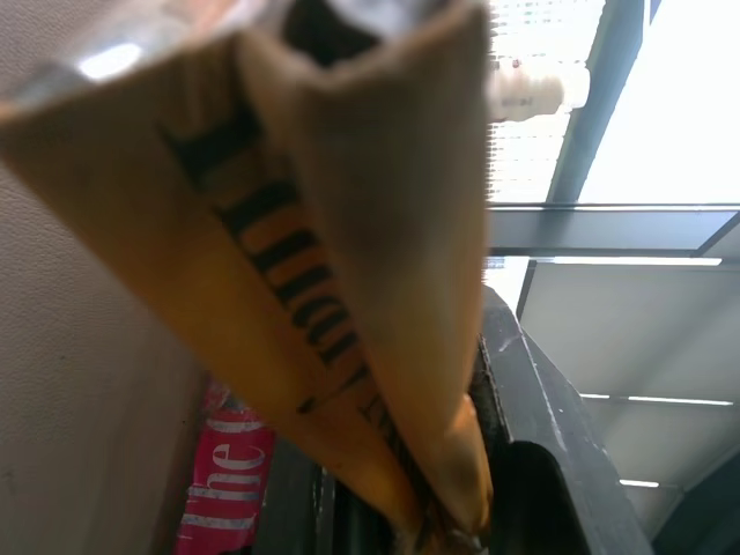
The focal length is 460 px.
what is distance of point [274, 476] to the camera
The camera is 6.2 cm from point [274, 476].

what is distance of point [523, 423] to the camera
Around 5.9 cm.

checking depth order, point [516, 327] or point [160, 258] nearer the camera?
Point [160, 258] is nearer.

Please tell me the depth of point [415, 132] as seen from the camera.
4.0 cm.

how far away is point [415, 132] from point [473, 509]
My estimate is 4.9 cm.

